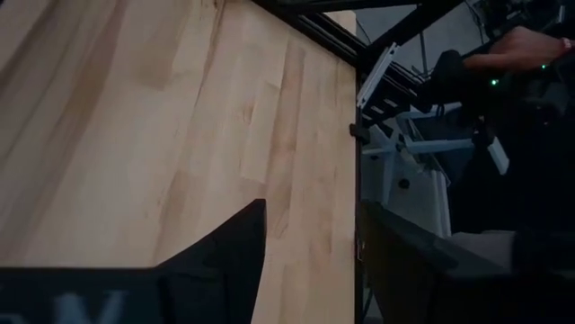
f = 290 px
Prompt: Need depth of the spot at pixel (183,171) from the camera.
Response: 39.1 centimetres

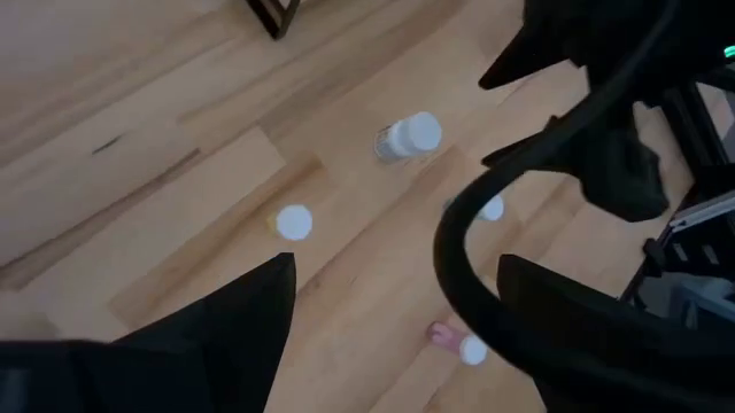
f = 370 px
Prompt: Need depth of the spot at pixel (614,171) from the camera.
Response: 17.2 centimetres

